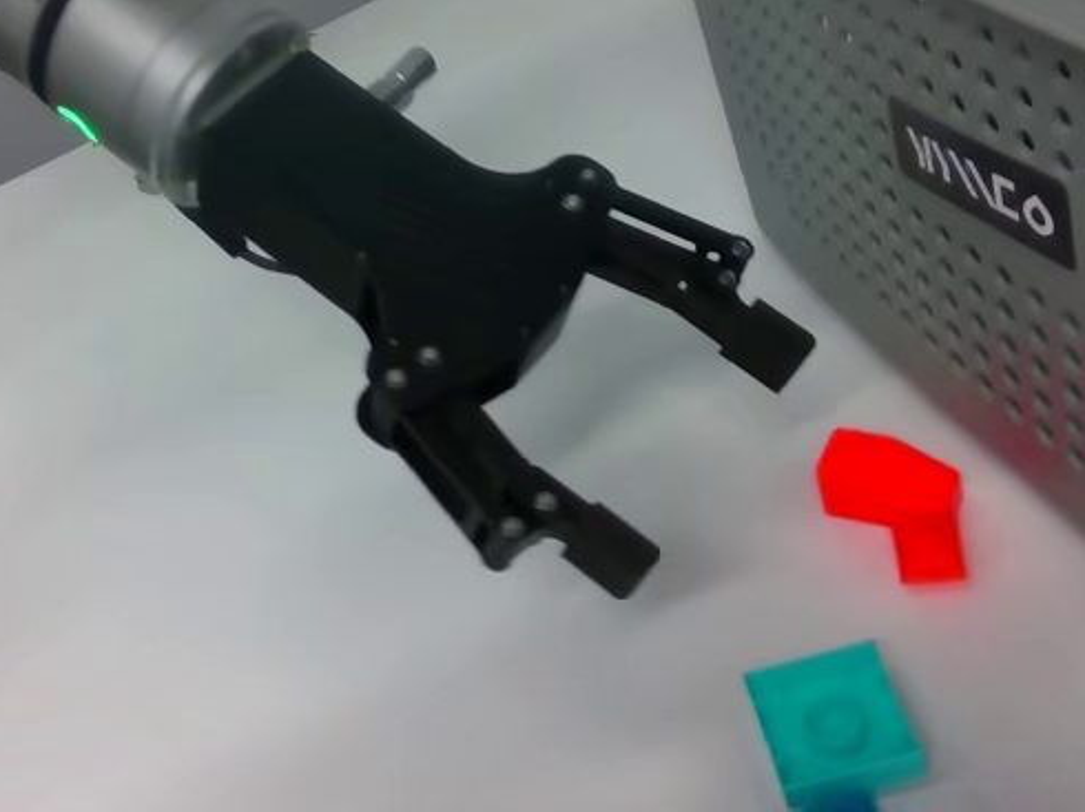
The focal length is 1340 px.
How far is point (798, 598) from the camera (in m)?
0.35
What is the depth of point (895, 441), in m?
0.35
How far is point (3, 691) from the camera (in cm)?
42.4
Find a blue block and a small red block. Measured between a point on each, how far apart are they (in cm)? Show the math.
Blue block: at (842, 735), depth ≈ 30.6 cm
Small red block: at (875, 479), depth ≈ 35.1 cm
Difference across the image ≈ 5.7 cm
Depth difference = 35.1 − 30.6 = 4.5 cm
Straight-line distance = √(difference across the image² + depth difference²) = √(5.7² + 4.5²) = 7.3 cm
